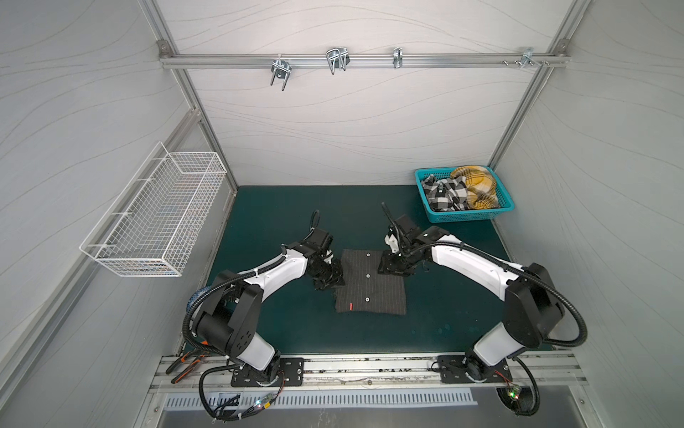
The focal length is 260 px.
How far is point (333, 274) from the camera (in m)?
0.790
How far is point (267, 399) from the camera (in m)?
0.694
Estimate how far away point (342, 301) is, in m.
0.857
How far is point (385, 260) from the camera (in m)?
0.767
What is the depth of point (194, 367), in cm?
75.3
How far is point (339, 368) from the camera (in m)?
0.763
